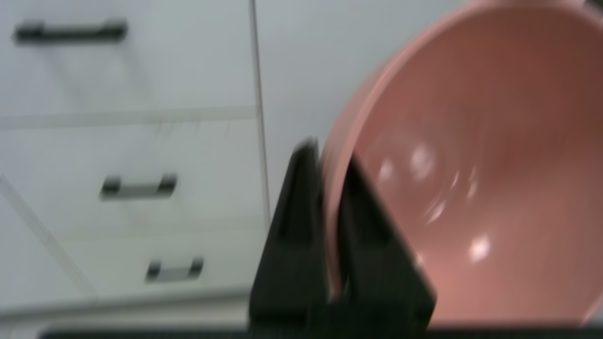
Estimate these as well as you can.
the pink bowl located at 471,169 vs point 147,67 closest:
The pink bowl located at 471,169
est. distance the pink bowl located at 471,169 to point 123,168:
44.7cm
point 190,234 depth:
54.9cm
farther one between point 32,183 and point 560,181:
Point 32,183
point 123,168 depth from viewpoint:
45.2cm
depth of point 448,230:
17.8cm
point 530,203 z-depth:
16.6cm
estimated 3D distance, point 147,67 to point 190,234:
29.6cm
